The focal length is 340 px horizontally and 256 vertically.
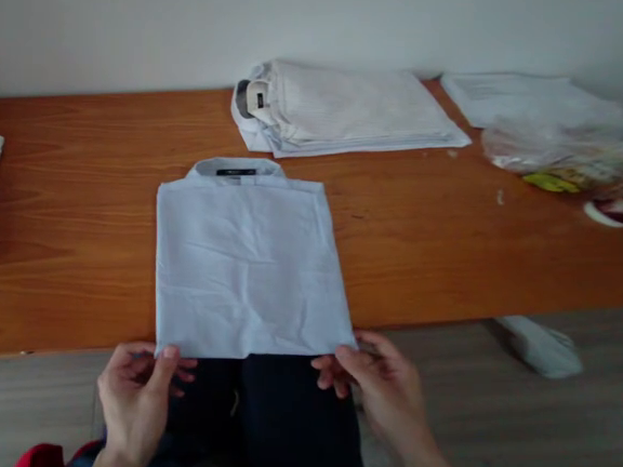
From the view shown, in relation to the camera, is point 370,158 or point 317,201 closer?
point 317,201

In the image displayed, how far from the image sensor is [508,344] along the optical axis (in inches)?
44.58

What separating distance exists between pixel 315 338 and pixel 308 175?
1.014 feet

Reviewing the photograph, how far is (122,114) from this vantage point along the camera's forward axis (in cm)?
52.0

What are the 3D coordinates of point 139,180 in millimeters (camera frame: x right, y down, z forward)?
(-255, -107, 463)

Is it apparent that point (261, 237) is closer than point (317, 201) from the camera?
Yes

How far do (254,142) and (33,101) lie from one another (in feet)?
1.44

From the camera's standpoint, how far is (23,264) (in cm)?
34.5

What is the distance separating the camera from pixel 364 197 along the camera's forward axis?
0.56m

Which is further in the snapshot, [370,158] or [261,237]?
[370,158]

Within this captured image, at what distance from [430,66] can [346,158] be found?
0.39 m

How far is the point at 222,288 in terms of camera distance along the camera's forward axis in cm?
39.6

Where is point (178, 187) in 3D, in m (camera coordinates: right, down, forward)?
(-0.185, -0.087, 0.454)

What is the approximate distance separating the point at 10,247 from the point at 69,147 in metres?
0.24

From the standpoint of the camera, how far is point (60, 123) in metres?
0.47

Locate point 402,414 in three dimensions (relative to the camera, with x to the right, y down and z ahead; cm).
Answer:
(7.6, 22.4, 38.4)

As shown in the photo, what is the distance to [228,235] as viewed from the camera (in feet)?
1.44

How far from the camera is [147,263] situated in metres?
0.40

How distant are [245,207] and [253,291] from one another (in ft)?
0.50

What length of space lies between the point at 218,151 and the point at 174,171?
0.09 metres

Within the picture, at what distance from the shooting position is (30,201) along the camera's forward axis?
386 millimetres
